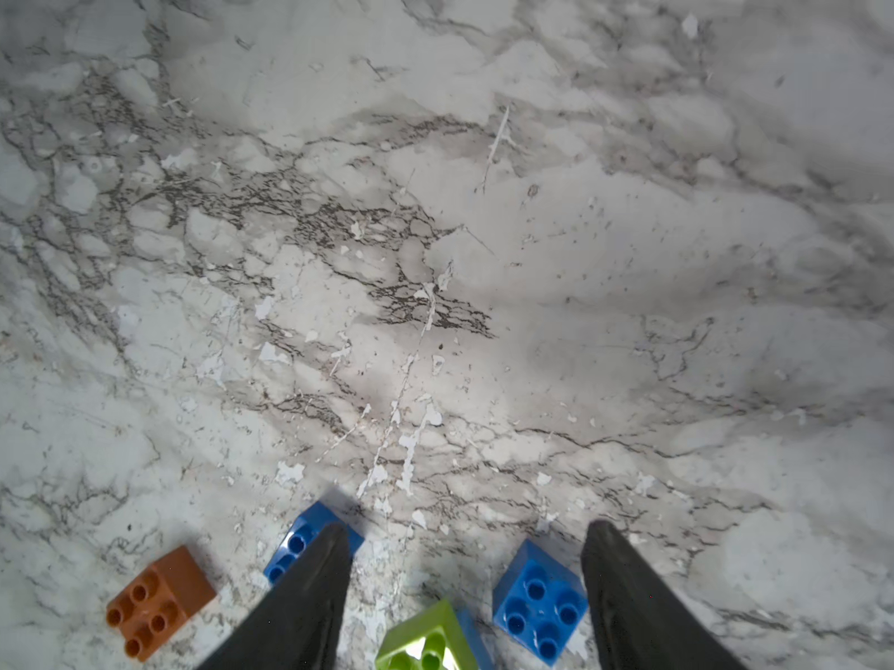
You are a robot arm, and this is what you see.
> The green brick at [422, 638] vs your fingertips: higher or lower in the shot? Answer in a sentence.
In the shot, the green brick at [422, 638] appears lower than the fingertips.
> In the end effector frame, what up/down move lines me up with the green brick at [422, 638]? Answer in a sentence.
Looking through the wrist camera, the vertical separation between the gripper's forward line and the green brick at [422, 638] is 84 millimetres down.
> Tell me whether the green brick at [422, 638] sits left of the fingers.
Yes.
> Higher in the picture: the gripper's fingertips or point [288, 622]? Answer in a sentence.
In the picture, the gripper's fingertips appear higher than point [288, 622].
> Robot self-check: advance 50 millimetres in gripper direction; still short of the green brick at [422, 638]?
No.
